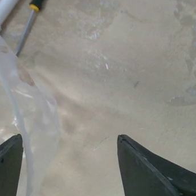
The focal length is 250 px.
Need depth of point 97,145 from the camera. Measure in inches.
14.2in.

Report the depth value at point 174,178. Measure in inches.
Close to 3.3in.

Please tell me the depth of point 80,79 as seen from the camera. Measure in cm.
About 38.9cm.

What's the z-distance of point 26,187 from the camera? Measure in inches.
Around 14.2in.

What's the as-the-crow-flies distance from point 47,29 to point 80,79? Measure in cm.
About 11.1cm.

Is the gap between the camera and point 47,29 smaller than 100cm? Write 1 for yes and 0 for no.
1

